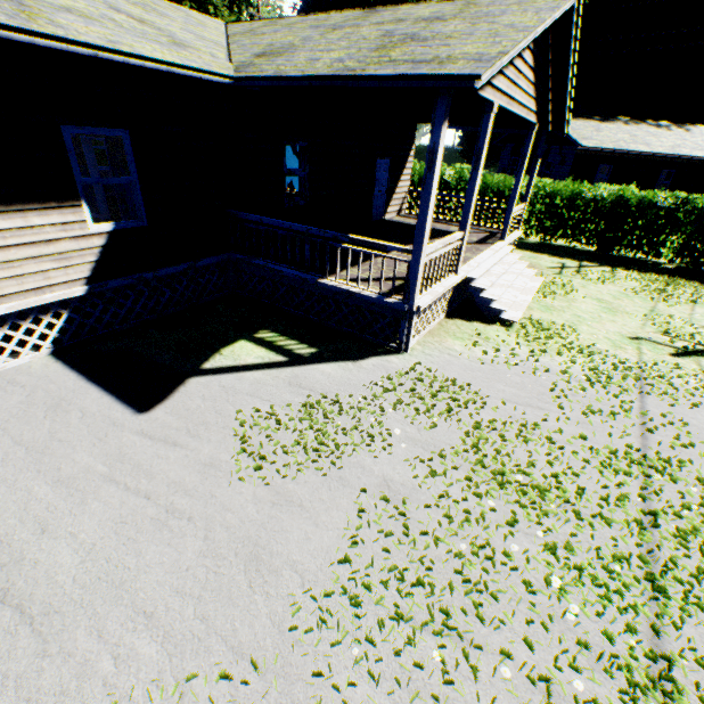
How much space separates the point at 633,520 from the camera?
4.27 m

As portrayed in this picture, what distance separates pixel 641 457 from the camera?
5.22 meters

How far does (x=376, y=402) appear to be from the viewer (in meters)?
5.94

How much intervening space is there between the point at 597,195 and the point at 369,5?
161ft

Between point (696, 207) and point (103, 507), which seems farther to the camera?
point (696, 207)

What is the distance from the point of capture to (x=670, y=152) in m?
24.0

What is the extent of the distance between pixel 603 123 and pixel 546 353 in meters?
29.0

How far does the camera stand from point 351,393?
6117 millimetres

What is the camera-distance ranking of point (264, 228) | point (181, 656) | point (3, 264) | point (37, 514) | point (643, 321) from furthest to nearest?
point (643, 321)
point (264, 228)
point (3, 264)
point (37, 514)
point (181, 656)

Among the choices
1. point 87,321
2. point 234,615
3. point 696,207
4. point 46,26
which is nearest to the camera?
point 234,615

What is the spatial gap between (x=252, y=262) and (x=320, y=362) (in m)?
3.32

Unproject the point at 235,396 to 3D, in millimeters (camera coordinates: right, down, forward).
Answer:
(-1859, 720, 5835)

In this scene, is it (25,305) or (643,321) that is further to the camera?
(643,321)

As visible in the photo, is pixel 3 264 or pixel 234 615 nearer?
pixel 234 615

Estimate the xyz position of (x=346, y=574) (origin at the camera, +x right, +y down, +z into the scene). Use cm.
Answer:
(-5, 217, 354)

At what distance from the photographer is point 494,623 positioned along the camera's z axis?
325cm

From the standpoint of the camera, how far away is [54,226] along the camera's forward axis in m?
5.97

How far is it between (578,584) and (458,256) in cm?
670

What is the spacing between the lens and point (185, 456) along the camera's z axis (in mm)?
4709

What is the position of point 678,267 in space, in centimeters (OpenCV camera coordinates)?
(1388, -360, 1538)

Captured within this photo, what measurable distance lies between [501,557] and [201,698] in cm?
293

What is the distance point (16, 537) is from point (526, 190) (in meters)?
16.1

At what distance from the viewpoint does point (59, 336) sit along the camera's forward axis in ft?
21.7
